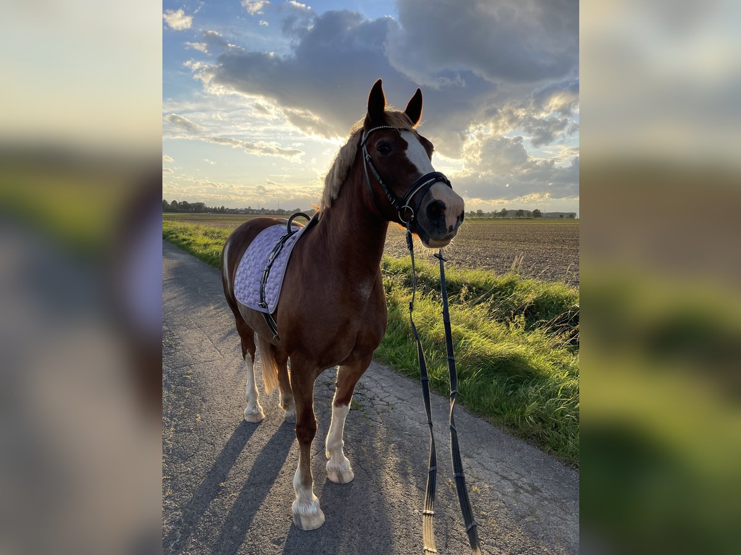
Q: Estimate the camera's range to the horse located at (340, 279).
A: 5.45 m
B: 3.22 m
C: 1.90 m
A: C
